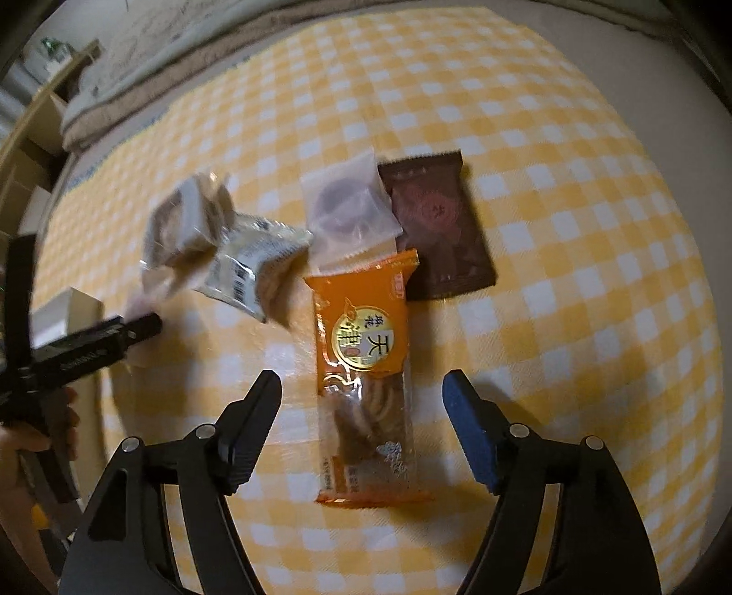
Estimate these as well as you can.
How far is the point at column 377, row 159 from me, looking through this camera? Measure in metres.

The point at column 377, row 159 appears at a camera distance of 0.176 m.

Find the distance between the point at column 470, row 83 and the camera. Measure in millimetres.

Measured from the camera, the point at column 470, row 83 is 175 mm away.

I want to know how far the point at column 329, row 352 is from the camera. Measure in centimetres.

The camera is separated from the point at column 329, row 352 by 12.8 cm.

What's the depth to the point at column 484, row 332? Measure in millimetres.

The point at column 484, row 332 has a depth from the camera of 136 mm.

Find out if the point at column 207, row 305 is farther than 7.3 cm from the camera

yes

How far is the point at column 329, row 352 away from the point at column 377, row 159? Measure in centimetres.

A straight line from the point at column 329, row 352 to the point at column 377, row 159 would be 13.2 cm long.

